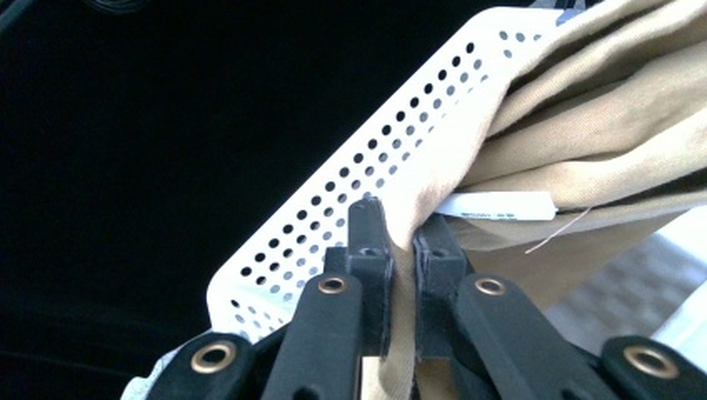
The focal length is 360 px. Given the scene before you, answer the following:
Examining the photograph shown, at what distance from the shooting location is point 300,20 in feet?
2.574

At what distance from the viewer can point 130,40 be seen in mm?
683

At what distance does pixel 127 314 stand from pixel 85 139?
1.717ft

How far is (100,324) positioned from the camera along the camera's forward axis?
0.984 m

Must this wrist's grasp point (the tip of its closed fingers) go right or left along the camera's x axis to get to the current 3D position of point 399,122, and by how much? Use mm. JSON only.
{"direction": "right", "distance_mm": 26}

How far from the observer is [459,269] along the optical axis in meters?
0.076

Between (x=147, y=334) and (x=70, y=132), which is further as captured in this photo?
(x=147, y=334)

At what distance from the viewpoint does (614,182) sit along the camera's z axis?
9.9 centimetres

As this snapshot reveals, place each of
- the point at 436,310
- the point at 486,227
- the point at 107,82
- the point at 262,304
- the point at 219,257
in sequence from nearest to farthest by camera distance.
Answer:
the point at 436,310, the point at 486,227, the point at 262,304, the point at 107,82, the point at 219,257

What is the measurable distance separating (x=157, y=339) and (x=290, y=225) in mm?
1081

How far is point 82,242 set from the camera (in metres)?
0.839

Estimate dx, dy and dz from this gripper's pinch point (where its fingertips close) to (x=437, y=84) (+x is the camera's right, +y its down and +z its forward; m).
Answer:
(0.056, -0.095, 0.165)

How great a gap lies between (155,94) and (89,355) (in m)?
0.807

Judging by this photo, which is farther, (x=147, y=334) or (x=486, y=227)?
(x=147, y=334)

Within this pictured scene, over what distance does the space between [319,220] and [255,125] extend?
0.645 meters

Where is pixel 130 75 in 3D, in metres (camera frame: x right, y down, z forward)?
(-0.440, -0.246, 0.713)

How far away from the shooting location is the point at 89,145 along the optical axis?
2.441 feet

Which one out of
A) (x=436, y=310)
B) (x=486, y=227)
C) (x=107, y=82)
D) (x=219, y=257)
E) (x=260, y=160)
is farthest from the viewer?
(x=219, y=257)

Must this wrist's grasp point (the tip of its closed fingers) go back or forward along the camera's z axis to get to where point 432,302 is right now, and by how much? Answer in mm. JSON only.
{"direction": "back", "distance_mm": 35}

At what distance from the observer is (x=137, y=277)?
3.113 feet

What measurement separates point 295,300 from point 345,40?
27.85 inches

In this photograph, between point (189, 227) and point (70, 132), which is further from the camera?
point (189, 227)

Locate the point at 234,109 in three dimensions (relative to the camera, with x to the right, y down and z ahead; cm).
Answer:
(-27.1, -20.7, 82.5)

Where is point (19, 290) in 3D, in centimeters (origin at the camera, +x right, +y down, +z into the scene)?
(-77.4, 21.1, 83.5)

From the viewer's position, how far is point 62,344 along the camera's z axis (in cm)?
96.7

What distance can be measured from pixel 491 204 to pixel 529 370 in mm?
64

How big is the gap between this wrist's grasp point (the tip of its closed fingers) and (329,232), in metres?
0.185
